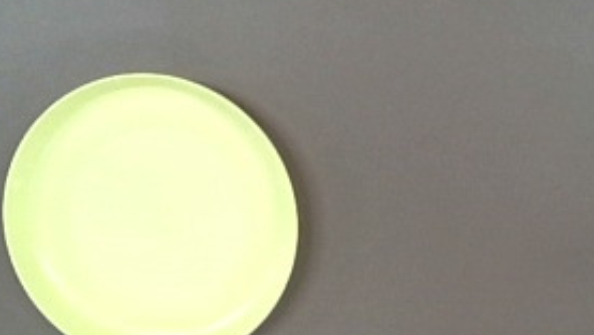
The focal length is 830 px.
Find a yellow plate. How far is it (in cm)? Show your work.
Pixel: (146, 198)
Edges: (43, 113), (257, 327)
Span in the image = √((257 - 43)² + (327 - 113)²) = 303 px
True span ≈ 18.6 cm
Distance = focal length × true span / span in the image = 830 × 18.6 / 303 = 51.0 cm
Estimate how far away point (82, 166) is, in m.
0.52
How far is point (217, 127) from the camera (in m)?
0.51
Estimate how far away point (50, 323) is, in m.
0.55
